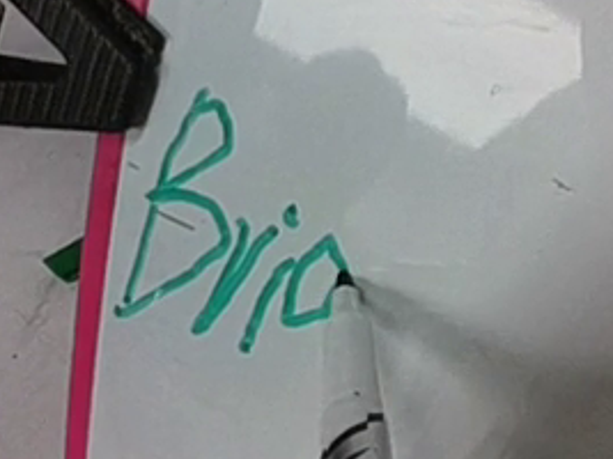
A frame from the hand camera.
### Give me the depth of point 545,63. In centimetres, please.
The camera is 11cm from point 545,63.

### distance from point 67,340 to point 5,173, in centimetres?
That's roughly 10cm.

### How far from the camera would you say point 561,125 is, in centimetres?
I'd say 12cm.

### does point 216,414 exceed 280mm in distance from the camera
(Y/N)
N

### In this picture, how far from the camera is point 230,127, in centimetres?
The depth is 14cm.

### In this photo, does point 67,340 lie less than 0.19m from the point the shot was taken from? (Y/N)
N

